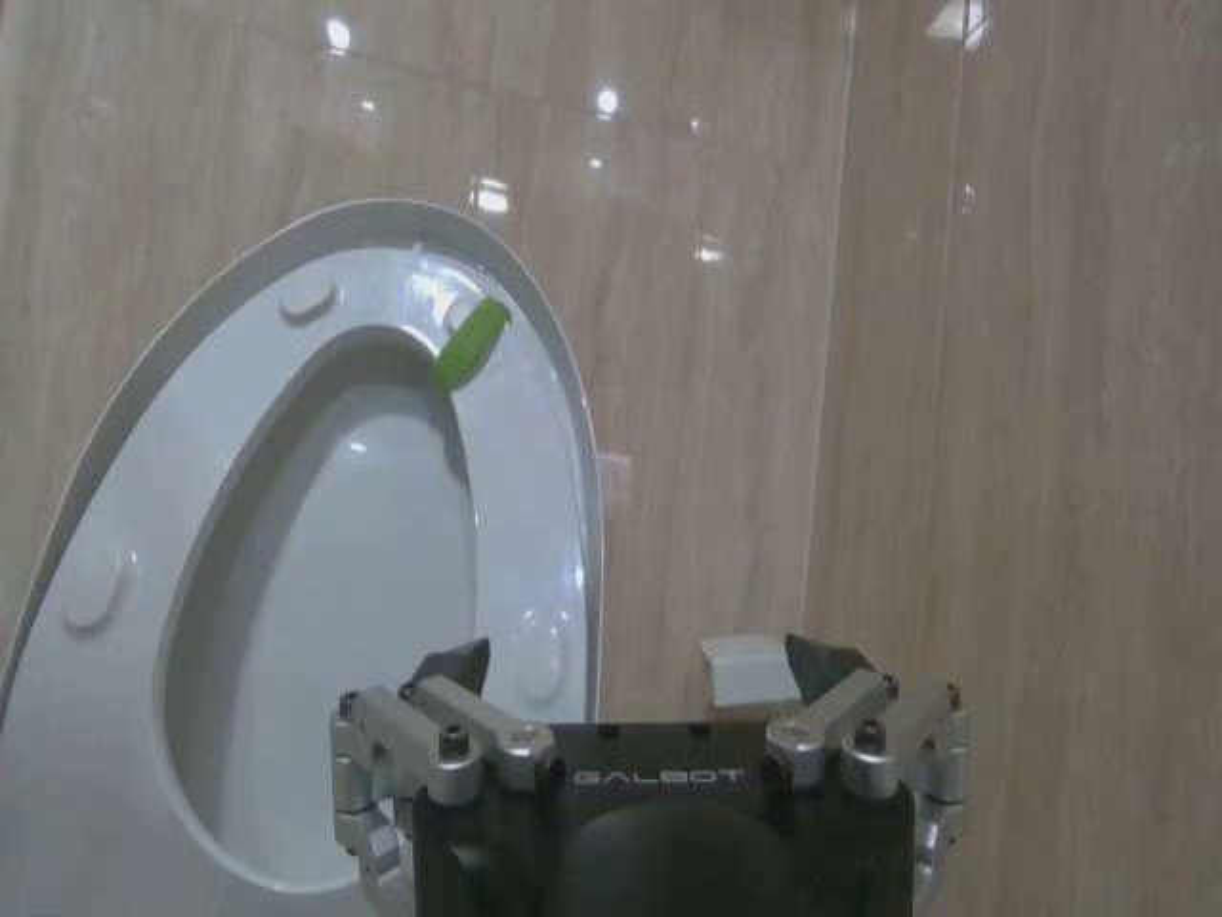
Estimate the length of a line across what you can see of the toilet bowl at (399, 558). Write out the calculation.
Actual size ≈ 37.4 cm
Endpoints: (42, 558), (600, 558)
Apparent size = 600 - 42 = 558 px
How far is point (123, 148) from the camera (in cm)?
74.0
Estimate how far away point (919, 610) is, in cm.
55.9
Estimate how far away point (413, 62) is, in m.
0.776
